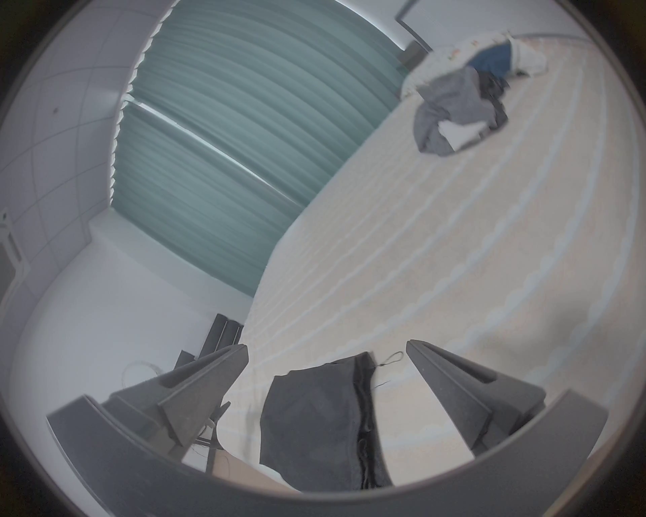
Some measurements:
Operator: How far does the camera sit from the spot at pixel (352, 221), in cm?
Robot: about 52.1 centimeters
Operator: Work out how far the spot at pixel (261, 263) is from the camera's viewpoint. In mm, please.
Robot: about 2141 millimeters
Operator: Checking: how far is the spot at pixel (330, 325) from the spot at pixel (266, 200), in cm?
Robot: about 158.7 centimeters
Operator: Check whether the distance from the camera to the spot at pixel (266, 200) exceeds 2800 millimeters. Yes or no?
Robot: no
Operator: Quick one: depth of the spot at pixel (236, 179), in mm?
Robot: about 1493 millimeters
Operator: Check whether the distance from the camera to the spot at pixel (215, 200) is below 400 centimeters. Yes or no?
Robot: yes
